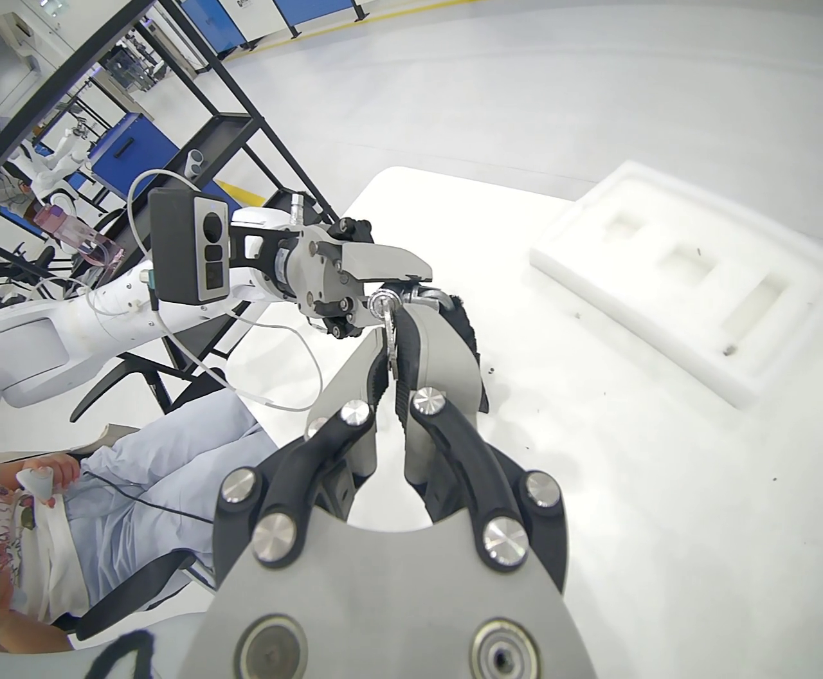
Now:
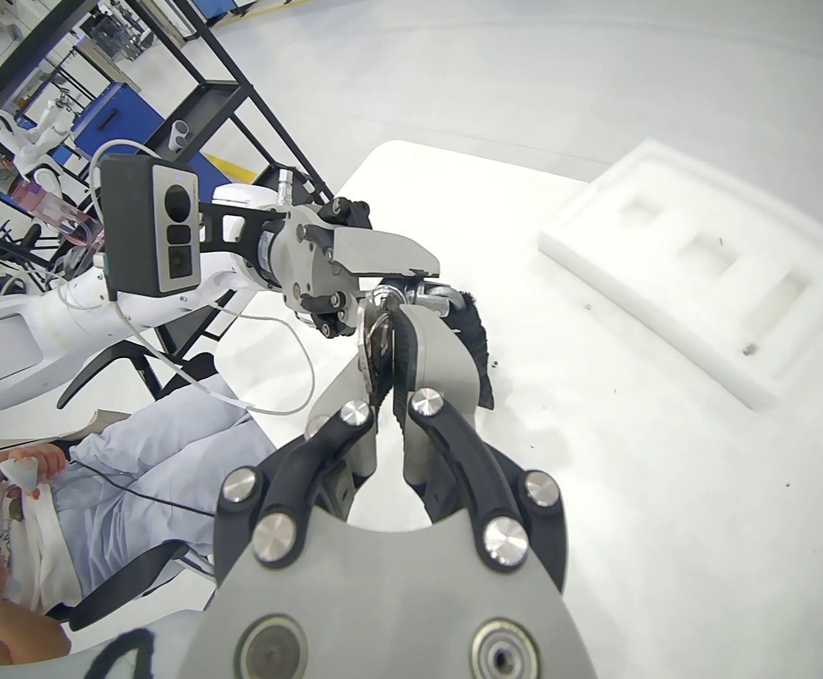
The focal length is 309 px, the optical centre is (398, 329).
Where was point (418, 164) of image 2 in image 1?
[418, 188]
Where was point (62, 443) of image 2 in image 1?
[75, 456]
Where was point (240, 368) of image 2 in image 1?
[251, 376]
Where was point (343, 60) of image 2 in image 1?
[348, 91]
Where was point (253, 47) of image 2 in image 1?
[261, 79]
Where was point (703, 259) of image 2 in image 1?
[683, 268]
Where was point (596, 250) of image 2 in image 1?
[582, 262]
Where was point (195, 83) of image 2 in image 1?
[209, 115]
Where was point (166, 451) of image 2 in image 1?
[176, 462]
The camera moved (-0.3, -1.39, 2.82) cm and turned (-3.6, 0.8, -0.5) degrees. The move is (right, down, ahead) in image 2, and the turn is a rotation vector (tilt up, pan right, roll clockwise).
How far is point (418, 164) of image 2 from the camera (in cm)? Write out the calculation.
Same point in image 1: (418, 188)
Lens distortion: small
Corrected for the turn = (418, 188) rotated by (3.6, -0.8, 0.5) degrees = (416, 164)
Parallax in x = 416 − 418 = -2 px, too small to triangulate
Estimated depth ≈ 59.7 cm
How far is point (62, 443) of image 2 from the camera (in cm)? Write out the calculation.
Same point in image 1: (75, 456)
Lens distortion: too large to triangulate
Estimated depth ≈ 69.8 cm
